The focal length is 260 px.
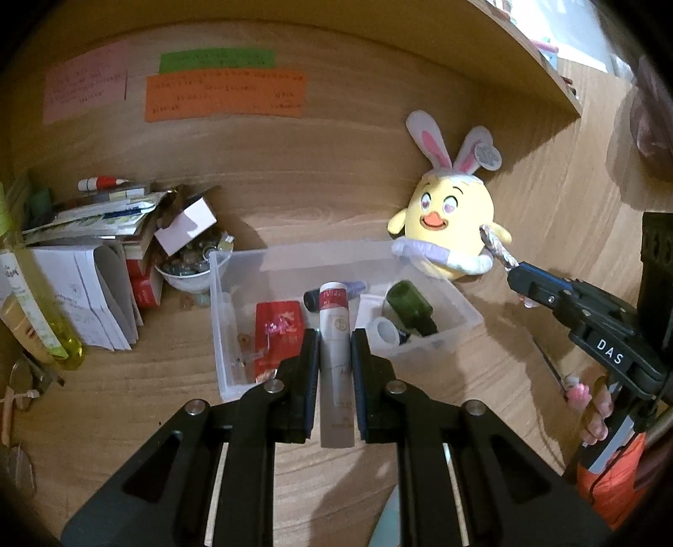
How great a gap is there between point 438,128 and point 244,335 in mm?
408

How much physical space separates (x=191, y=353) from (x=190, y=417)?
8.55 inches

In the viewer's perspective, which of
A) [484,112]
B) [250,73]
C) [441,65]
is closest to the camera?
[250,73]

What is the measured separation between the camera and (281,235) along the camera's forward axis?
39.8 cm

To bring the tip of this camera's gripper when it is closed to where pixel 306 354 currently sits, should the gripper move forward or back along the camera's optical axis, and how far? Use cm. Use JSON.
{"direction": "back", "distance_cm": 3.2}

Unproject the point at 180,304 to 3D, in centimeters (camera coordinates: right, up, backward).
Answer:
(-19.7, -4.1, -28.4)

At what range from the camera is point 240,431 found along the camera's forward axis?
0.177ft

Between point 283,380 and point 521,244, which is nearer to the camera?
point 283,380

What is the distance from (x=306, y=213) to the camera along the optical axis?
1.296 feet

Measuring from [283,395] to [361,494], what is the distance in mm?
172

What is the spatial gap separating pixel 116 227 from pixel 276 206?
0.768ft

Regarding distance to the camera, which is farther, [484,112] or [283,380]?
[484,112]

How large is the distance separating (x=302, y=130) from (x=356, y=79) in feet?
0.361

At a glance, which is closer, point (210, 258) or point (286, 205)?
point (210, 258)

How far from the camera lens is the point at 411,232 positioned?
40.3cm

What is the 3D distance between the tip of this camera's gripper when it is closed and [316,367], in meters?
0.036

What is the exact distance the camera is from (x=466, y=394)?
9.71 inches

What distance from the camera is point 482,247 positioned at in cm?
36.0

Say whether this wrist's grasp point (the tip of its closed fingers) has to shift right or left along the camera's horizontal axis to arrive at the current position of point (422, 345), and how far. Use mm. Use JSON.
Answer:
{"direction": "right", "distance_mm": 76}

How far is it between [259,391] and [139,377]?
0.748 ft

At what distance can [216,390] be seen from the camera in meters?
0.212

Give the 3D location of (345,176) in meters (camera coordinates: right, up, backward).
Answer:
(0.015, 0.148, -0.383)

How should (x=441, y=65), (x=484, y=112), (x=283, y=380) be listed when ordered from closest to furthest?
(x=283, y=380)
(x=441, y=65)
(x=484, y=112)

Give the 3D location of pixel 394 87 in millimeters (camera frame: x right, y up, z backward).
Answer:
(89, 279, -311)

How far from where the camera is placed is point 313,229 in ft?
1.373

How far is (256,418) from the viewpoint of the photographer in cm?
6.0

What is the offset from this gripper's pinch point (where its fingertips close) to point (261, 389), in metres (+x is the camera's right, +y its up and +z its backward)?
(-0.023, -0.002, 0.056)
